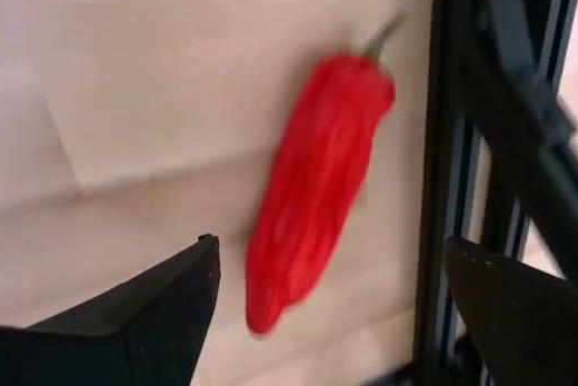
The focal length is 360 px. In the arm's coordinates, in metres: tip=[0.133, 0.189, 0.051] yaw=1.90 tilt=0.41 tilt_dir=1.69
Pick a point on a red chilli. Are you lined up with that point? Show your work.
Red chilli: at (318, 186)
Going straight down, the gripper lands at: (285, 189)
Error right in the image ≈ 0.011 m
Error up in the image ≈ 0.002 m
Image right, in the arm's axes = (cos(yaw), sin(yaw)) = (cos(1.90), sin(1.90)) = (-0.323, 0.946)
Image up, in the arm's axes = (-sin(yaw), cos(yaw)) = (-0.946, -0.323)
Move = error right × image right + error up × image up = 0.011 × (-0.323, 0.946) + 0.002 × (-0.946, -0.323) = (-0.005, 0.010) m
Goal = tip + move = (0.133, 0.189) + (-0.005, 0.010) = (0.128, 0.199) m
Length of the move = √((-0.005)² + 0.010²) = 0.011 m
Lined up (within 0.02 m)? 0.011 < 0.02, so yes
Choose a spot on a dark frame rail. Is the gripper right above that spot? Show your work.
Dark frame rail: at (461, 169)
Going straight down, the gripper lands at: (285, 189)
Error right in the image ≈ 0.102 m
Error up in the image ≈ -0.010 m (measured in the arm's xy plane; from this camera angle, the point appears above the landing spot)
Image right, in the arm's axes = (cos(yaw), sin(yaw)) = (cos(1.90), sin(1.90)) = (-0.323, 0.946)
Image up, in the arm's axes = (-sin(yaw), cos(yaw)) = (-0.946, -0.323)
Move = error right × image right + error up × image up = 0.102 × (-0.323, 0.946) + (-0.010) × (-0.946, -0.323) = (-0.023, 0.100) m
Goal = tip + move = (0.133, 0.189) + (-0.023, 0.100) = (0.110, 0.289) m
Length of the move = √((-0.023)² + 0.100²) = 0.103 m
Lined up (within 0.02 m)? 0.103 ≥ 0.02, so no
